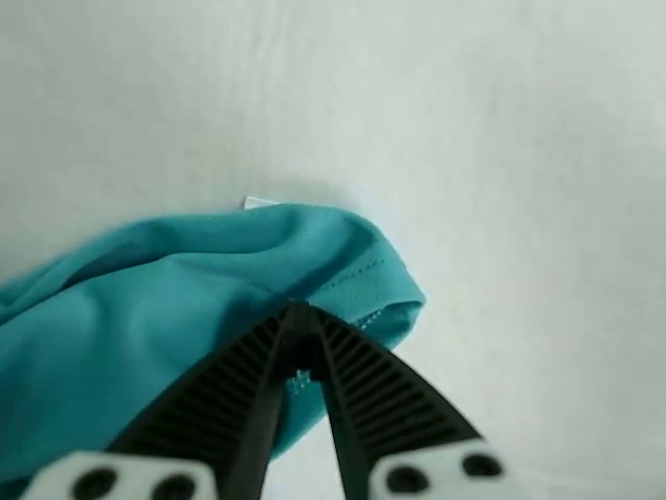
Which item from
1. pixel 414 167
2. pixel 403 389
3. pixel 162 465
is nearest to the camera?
pixel 162 465

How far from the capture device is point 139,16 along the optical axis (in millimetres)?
138

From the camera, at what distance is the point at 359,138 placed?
146 millimetres

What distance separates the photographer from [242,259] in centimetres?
13.4

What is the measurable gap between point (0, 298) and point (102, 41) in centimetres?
8.2

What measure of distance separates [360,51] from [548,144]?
65 mm

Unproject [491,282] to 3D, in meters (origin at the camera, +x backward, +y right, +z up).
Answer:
(-0.157, 0.053, -0.012)

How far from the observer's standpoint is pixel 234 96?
143 millimetres

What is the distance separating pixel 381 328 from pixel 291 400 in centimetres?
3.4

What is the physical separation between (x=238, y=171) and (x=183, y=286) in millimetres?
40

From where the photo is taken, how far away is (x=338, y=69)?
5.58 inches

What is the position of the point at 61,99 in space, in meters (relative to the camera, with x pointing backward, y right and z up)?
(-0.142, -0.082, 0.045)

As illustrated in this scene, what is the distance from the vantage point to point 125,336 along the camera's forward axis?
0.131 meters

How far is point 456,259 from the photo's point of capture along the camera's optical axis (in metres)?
0.155

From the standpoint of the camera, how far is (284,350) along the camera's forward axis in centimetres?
11.3

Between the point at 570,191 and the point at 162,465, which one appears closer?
the point at 162,465

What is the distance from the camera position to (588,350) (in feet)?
0.535

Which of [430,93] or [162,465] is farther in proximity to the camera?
[430,93]

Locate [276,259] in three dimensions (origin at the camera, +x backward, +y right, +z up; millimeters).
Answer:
(-135, -16, -3)

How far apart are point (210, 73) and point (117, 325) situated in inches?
3.07

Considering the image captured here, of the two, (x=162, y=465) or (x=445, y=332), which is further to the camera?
(x=445, y=332)

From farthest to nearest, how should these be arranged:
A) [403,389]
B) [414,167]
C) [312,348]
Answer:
[414,167] > [312,348] > [403,389]

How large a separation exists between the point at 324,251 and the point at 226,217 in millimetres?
30
